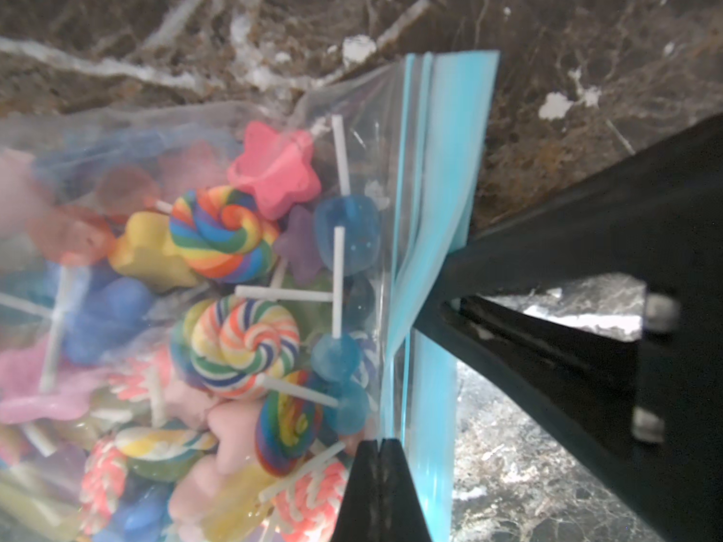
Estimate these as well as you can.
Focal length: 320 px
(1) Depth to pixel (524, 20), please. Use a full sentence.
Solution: The scene depth at pixel (524, 20) is 95 millimeters.
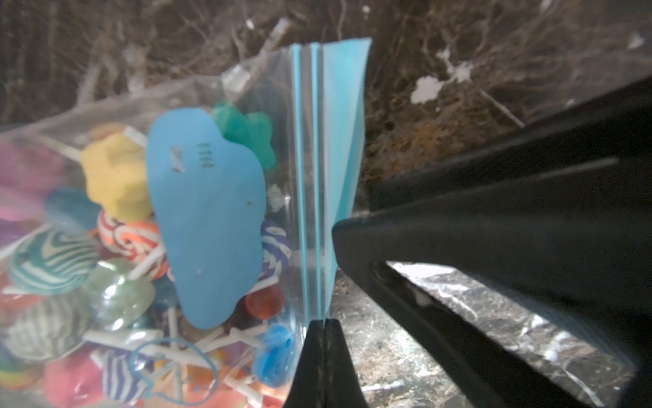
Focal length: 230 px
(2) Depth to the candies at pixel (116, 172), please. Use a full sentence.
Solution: The scene depth at the candies at pixel (116, 172) is 65 millimeters.
